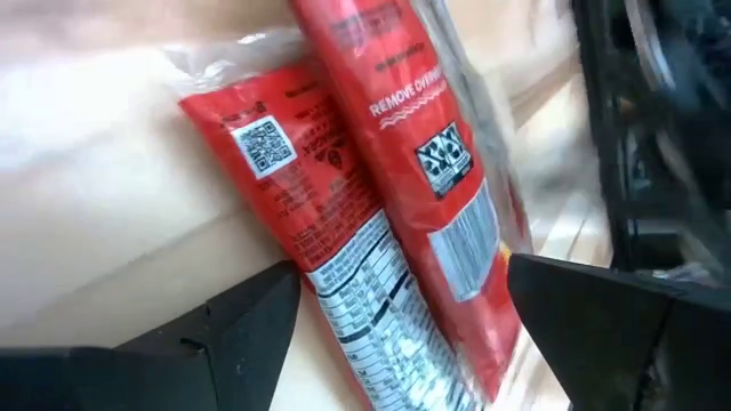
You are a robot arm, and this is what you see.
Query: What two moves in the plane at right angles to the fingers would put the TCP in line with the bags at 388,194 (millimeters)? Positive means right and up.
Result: [-5, 24]
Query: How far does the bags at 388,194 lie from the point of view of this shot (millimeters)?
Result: 101
